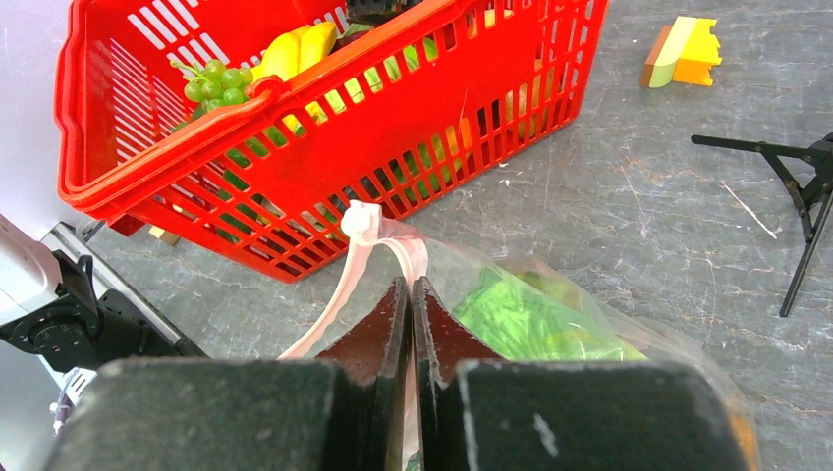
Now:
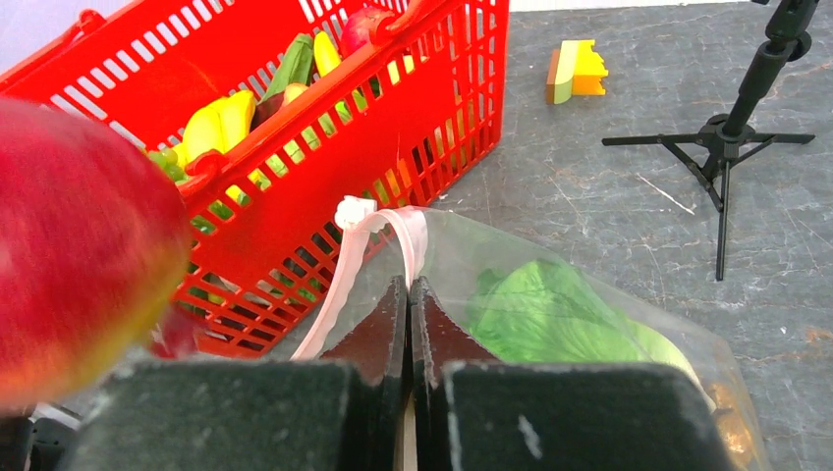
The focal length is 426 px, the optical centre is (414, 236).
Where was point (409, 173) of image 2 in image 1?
[470, 133]
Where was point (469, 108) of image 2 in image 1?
[549, 76]
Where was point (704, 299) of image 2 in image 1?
[758, 332]
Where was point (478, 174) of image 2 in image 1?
[546, 148]
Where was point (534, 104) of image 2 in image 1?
[626, 84]
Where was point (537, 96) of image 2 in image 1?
[632, 75]
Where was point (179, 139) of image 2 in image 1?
[260, 61]
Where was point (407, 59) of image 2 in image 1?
[489, 12]
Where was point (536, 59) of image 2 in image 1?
[643, 33]
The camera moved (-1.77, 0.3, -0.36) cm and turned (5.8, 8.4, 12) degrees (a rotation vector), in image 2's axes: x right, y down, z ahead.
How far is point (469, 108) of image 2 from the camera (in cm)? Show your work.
In image 1: (549, 76)
Lens distortion: small
With the camera's turn undone = (549, 76) rotated by (-5.8, -8.4, -12) degrees = (451, 111)
Disparity in x = 451 - 469 = -18 px
Pixels from centre = 451 - 414 = 37 px
Depth = (focal length * move right - pixels from centre * move ahead) / disparity = (426 * (-1.77) - 37 * (-0.36)) / (-18) = (-754.02 - (-13.32)) / (-18) = -740.7 / (-18) = 41.2 cm
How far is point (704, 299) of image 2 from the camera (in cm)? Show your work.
In image 1: (758, 332)
Lens distortion: small
With the camera's turn undone = (758, 332) rotated by (-5.8, -8.4, -12) degrees = (686, 304)
Disparity in x = 686 - 704 = -18 px
Pixels from centre = 686 - 414 = 272 px
Depth = (focal length * move right - pixels from centre * move ahead) / disparity = (426 * (-1.77) - 272 * (-0.36)) / (-18) = (-754.02 - (-97.92)) / (-18) = -656.1 / (-18) = 36.5 cm
